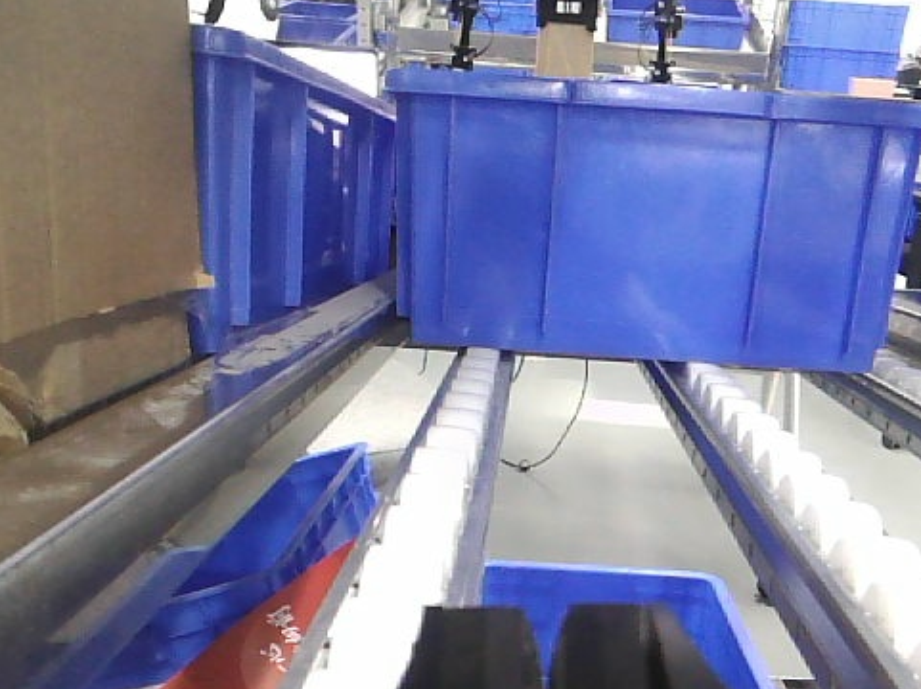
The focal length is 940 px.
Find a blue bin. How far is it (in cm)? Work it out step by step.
Location: (661, 215)
Edges: (397, 201), (899, 241)
Size in pixels = sqrt((899 - 397)**2 + (241 - 201)**2) = 504 px
True size ~ 33.4 cm
Depth = focal length * true size / size in pixels = 940 * 33.4 / 504 = 62.3 cm
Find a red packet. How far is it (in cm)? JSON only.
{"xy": [238, 653], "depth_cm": 79.9}
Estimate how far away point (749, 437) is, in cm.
50.5
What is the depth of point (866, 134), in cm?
58.8
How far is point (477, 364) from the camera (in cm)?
63.3
